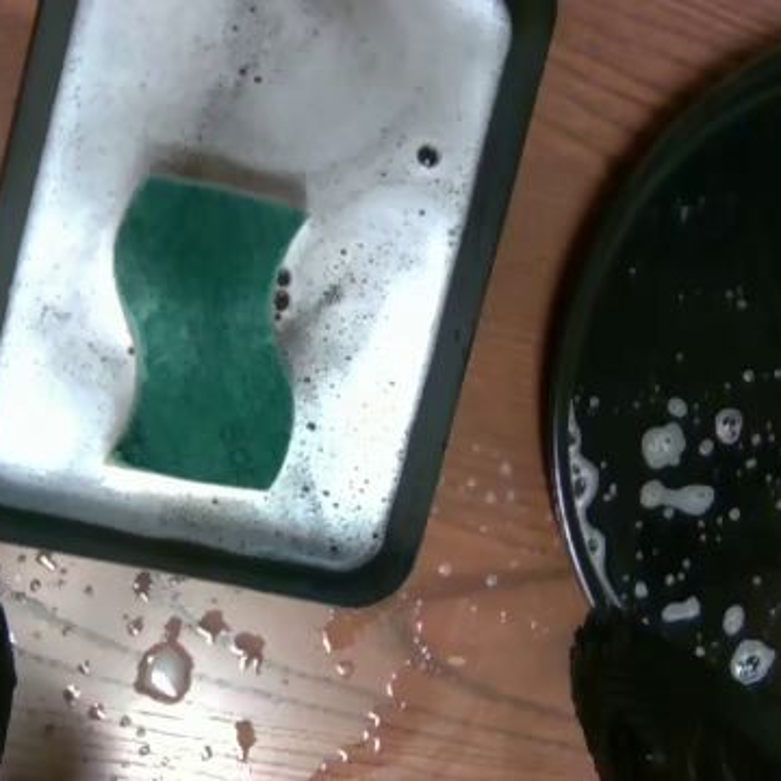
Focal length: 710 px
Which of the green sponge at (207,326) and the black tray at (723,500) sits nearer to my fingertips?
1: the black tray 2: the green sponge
2
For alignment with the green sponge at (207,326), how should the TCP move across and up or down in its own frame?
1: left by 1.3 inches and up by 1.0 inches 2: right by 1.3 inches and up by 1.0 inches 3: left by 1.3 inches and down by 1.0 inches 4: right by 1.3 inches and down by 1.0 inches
3
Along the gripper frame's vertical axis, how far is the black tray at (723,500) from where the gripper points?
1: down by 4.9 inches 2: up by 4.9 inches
1
